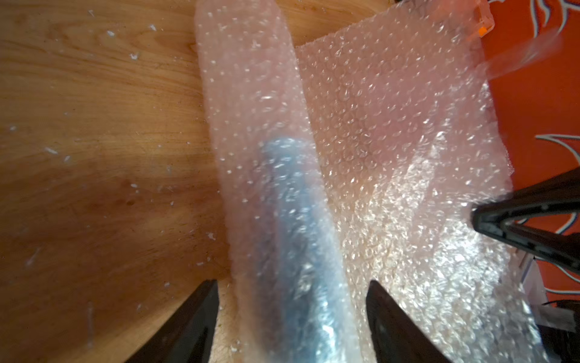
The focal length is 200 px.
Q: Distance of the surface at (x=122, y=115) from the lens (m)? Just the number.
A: 0.13
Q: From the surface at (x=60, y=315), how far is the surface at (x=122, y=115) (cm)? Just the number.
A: 11
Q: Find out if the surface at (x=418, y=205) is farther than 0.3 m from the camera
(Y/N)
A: N
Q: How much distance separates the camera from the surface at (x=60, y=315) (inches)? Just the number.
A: 4
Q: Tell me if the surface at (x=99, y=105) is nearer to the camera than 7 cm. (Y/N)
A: N
